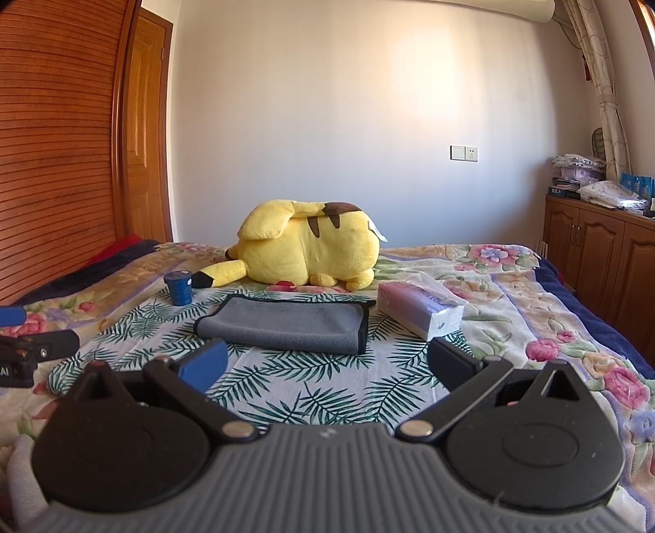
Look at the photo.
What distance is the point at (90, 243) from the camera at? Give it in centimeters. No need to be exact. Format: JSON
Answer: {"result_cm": 74}
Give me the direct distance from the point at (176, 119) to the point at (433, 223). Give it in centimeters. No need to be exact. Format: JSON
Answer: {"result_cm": 176}
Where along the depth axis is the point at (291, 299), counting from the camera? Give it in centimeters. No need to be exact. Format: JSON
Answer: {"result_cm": 62}
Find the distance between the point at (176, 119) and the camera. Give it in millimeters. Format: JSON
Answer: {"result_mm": 1645}
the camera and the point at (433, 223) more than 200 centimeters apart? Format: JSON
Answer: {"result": false}
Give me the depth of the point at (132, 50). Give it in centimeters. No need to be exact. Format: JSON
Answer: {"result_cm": 71}
